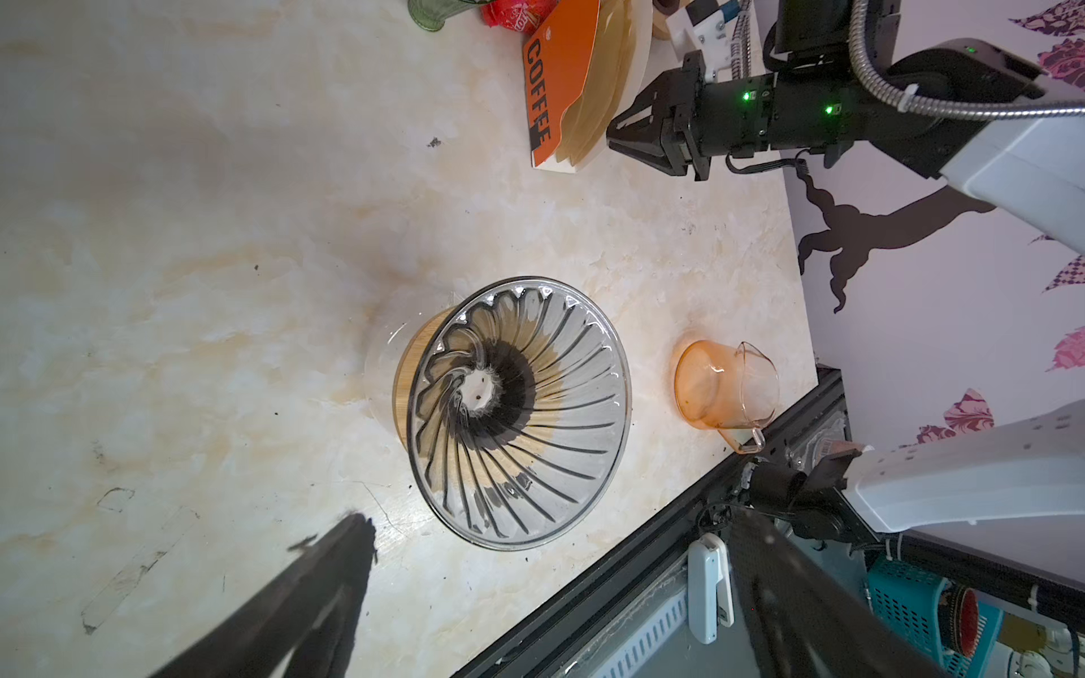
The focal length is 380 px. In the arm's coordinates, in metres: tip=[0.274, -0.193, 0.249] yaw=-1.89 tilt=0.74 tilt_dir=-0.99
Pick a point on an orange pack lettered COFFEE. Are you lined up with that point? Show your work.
Orange pack lettered COFFEE: pixel (559, 46)
Going straight down, the gripper lands at: (395, 417)
Error right in the image ≈ 0.117 m
Error up in the image ≈ 0.296 m
Image right, in the arm's axes = (cos(yaw), sin(yaw)) = (cos(-1.89), sin(-1.89)) = (-0.314, -0.949)
Image up, in the arm's axes = (-sin(yaw), cos(yaw)) = (0.949, -0.314)
Move = error right × image right + error up × image up = 0.117 × (-0.314, -0.949) + 0.296 × (0.949, -0.314) = (0.244, -0.204) m
New position = tip + move = (0.274, -0.193) + (0.244, -0.204) = (0.518, -0.397) m
Distance to move = √(0.244² + (-0.204)²) = 0.318 m
Lined up (within 0.02 m)? 0.318 ≥ 0.02, so no
